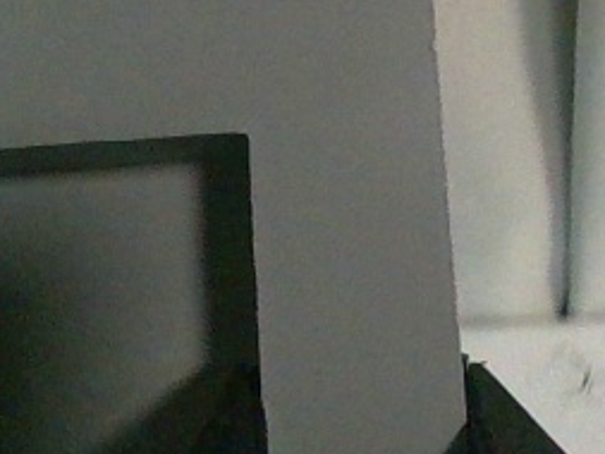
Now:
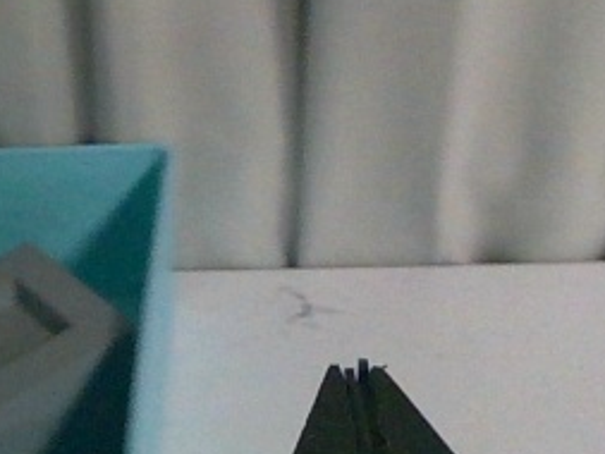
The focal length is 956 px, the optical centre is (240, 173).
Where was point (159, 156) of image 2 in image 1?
hidden
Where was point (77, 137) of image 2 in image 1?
hidden
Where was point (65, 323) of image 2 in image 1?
out of view
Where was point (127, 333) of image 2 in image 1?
out of view
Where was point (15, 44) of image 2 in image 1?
hidden
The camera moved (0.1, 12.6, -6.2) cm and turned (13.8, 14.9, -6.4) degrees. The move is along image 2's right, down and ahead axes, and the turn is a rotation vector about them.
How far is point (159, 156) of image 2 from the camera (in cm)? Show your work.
Same point in image 1: hidden, so can't triangulate
Depth by eye ≈ 51.5 cm
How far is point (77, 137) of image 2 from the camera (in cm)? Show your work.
Same point in image 1: hidden, so can't triangulate
Depth by eye ≈ 53.1 cm
